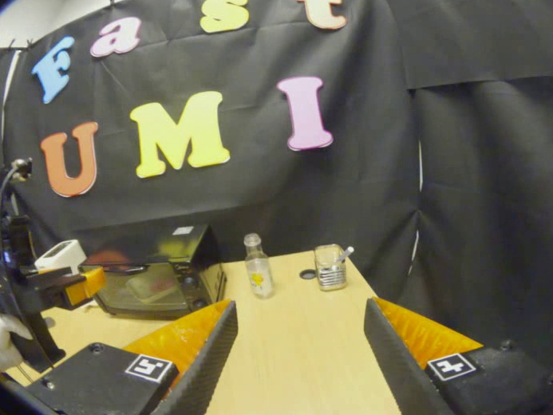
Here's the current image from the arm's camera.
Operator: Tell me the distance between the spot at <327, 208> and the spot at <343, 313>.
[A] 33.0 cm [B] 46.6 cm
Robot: B
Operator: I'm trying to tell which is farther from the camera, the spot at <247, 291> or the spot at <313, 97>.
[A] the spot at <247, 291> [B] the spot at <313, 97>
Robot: B
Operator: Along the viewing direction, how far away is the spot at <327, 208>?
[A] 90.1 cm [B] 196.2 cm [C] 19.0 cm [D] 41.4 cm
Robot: A
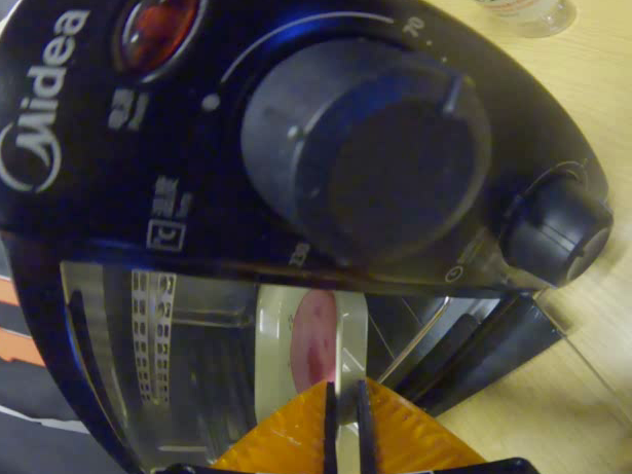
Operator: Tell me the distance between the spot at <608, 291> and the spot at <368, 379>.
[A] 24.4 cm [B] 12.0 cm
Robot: B
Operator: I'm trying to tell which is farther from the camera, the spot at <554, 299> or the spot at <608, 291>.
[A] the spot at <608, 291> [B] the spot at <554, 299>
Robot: B
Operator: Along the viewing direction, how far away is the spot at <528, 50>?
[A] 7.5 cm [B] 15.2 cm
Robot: B
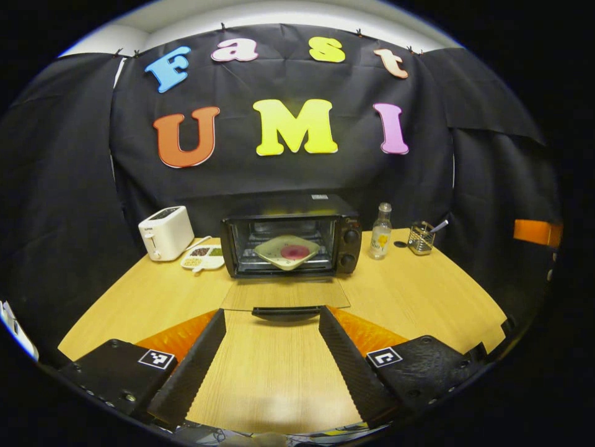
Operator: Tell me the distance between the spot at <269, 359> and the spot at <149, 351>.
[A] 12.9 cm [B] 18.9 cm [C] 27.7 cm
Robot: C
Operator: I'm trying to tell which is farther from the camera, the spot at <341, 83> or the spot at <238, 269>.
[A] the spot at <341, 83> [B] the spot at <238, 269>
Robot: A
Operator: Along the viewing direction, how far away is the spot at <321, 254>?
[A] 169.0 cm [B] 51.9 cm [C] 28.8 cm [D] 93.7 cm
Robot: B
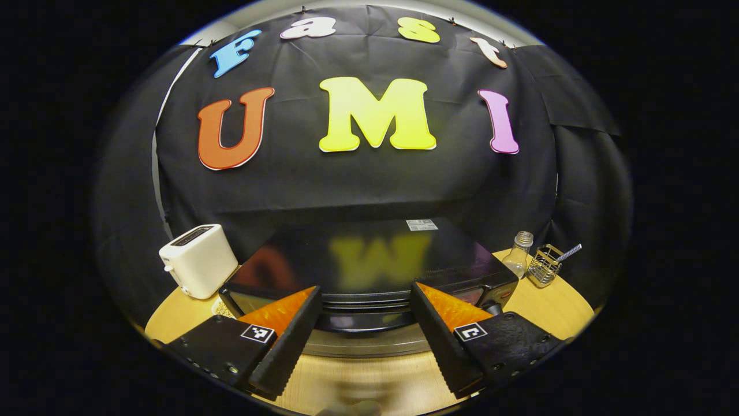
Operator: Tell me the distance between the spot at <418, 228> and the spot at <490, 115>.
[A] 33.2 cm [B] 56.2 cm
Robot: B
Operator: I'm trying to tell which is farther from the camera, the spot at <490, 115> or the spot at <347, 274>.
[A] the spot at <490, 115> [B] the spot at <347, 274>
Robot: A
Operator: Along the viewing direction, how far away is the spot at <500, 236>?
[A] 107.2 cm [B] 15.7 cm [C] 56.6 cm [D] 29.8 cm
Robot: C
